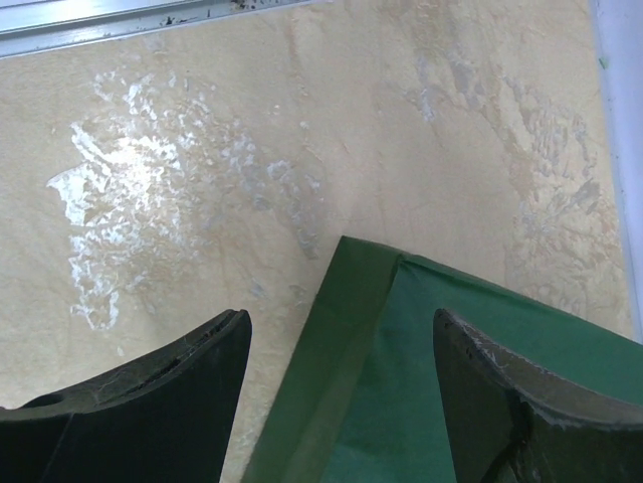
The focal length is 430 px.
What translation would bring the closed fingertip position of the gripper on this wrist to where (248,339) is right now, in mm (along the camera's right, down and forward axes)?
(-31, 8, 0)

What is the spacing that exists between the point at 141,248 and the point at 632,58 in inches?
13.08

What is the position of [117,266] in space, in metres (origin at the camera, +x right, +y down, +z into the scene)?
(-0.096, 0.012, 0.212)

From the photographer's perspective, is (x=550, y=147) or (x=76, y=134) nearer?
(x=76, y=134)

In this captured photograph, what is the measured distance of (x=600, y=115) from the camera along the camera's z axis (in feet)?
0.920

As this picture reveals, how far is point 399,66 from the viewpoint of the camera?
0.238 m

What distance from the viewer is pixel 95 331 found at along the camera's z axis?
0.213 m

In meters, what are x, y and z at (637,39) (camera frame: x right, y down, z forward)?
(0.213, -0.136, 0.272)

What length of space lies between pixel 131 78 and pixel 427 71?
15.3 cm

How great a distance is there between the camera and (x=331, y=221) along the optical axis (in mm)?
238

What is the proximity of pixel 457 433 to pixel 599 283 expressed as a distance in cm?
25.5

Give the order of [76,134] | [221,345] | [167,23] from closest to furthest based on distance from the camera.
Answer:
1. [221,345]
2. [76,134]
3. [167,23]

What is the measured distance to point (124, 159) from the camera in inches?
8.19

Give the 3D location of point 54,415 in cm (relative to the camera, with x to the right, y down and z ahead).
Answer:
(-3.6, 2.4, 6.1)

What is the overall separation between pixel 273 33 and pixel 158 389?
18.9 cm

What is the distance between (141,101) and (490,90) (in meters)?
0.194

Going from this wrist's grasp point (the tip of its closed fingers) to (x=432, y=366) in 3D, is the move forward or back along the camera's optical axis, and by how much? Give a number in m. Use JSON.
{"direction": "forward", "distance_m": 0.023}

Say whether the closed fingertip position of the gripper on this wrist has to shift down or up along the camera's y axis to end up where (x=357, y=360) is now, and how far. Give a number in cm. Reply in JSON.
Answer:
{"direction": "down", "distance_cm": 2.1}

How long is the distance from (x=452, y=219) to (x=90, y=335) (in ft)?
0.663

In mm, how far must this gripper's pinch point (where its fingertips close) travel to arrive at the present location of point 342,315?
52

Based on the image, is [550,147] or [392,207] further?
[550,147]

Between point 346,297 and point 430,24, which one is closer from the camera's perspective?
point 346,297

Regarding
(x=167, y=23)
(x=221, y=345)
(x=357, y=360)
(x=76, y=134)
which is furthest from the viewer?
(x=167, y=23)

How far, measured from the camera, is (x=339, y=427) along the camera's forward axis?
16.4 centimetres

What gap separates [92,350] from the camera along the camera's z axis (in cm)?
21.4

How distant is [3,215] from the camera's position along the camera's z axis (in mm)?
199

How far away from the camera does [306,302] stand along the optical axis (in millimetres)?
239
